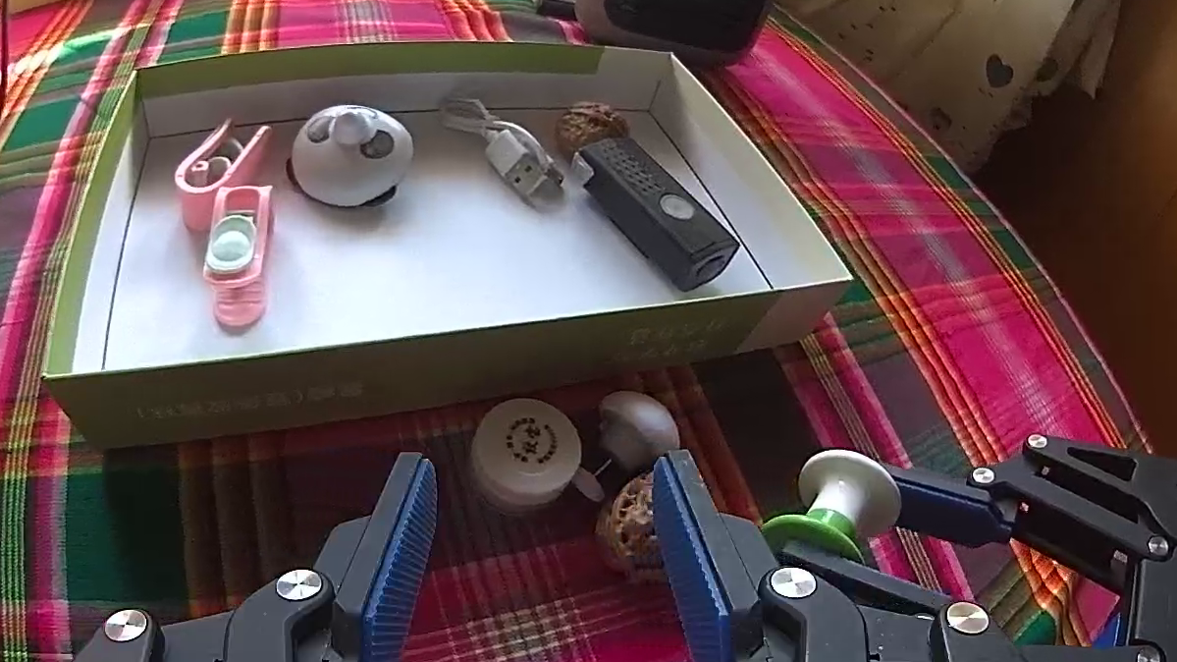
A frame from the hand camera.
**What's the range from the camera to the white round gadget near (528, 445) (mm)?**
That's 145 mm.

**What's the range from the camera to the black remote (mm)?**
That's 208 mm.

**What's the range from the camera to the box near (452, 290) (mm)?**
That's 192 mm.

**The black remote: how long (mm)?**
Probably 68 mm.

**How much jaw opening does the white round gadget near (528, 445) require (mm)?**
Around 29 mm, I'd say.

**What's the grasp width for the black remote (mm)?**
I'd put it at 27 mm.

